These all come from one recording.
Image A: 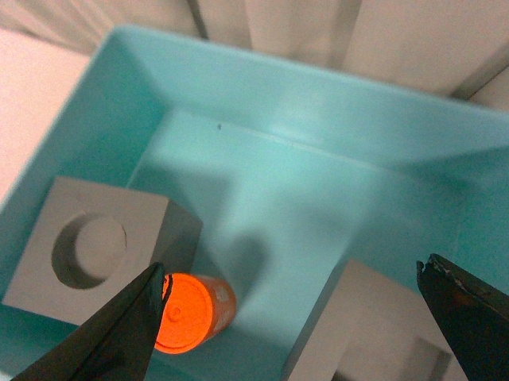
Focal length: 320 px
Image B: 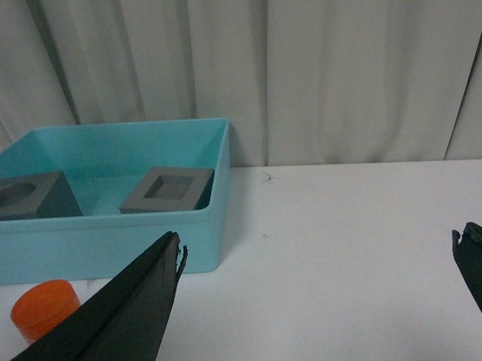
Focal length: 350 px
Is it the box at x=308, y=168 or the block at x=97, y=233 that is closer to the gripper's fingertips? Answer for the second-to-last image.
block
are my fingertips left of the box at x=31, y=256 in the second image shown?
nope
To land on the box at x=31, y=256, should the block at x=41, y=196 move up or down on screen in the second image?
down
